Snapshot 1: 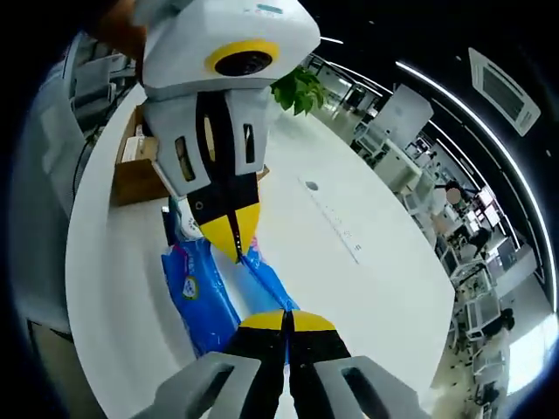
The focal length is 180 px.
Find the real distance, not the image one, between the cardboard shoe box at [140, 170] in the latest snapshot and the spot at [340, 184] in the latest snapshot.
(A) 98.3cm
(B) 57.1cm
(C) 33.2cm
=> B
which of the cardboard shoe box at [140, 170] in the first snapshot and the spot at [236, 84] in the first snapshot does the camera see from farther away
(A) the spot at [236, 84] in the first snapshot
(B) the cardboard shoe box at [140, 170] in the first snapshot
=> B
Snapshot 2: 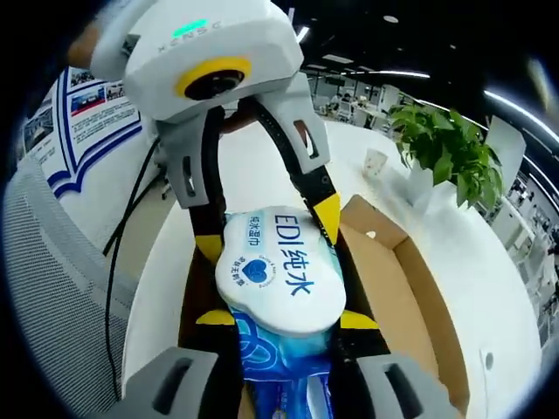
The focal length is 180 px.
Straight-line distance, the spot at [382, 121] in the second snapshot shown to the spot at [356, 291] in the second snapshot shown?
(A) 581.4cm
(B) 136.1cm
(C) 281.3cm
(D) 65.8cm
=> A
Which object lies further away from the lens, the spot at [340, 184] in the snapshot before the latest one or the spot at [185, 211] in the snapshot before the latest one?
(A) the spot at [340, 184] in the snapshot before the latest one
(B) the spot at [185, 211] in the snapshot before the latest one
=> A
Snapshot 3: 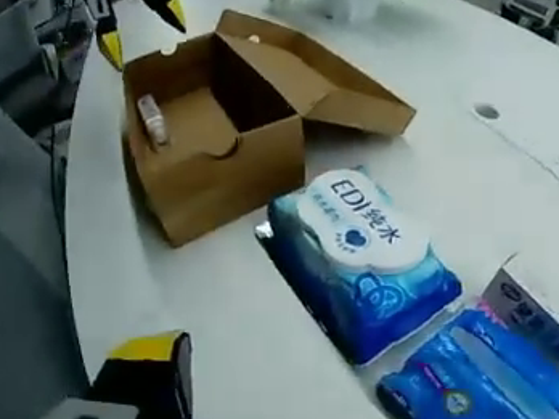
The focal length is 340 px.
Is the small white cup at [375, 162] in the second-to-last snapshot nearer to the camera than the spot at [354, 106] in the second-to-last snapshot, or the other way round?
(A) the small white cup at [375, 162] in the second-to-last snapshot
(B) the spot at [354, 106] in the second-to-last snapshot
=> A
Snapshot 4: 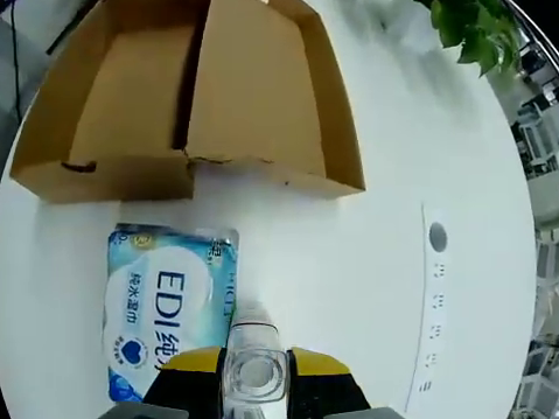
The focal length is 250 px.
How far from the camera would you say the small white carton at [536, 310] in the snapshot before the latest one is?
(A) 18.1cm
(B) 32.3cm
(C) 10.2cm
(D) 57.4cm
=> A
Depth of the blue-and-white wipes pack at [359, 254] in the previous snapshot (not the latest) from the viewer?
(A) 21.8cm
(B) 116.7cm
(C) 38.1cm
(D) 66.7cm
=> A
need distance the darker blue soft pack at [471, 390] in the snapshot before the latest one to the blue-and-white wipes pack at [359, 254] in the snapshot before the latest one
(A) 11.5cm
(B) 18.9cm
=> A
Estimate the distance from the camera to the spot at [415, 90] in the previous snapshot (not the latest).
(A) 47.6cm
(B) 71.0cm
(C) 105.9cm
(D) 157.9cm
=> A
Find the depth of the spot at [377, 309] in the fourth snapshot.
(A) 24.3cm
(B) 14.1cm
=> A
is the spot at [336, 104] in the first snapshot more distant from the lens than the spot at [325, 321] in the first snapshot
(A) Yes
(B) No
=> A
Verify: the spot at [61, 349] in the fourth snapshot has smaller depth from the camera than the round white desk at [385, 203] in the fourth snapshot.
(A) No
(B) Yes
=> B
